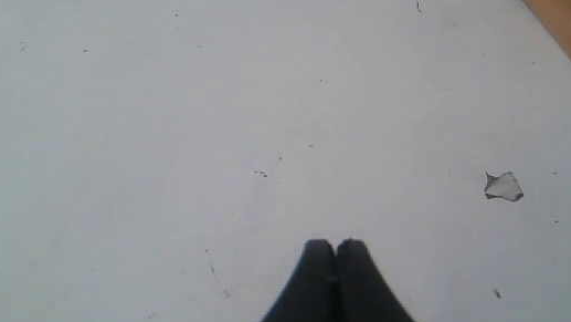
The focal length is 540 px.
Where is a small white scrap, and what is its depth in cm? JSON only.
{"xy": [505, 186], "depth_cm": 28.9}
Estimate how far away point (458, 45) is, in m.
0.393
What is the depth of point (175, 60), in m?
0.398
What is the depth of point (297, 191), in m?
0.292
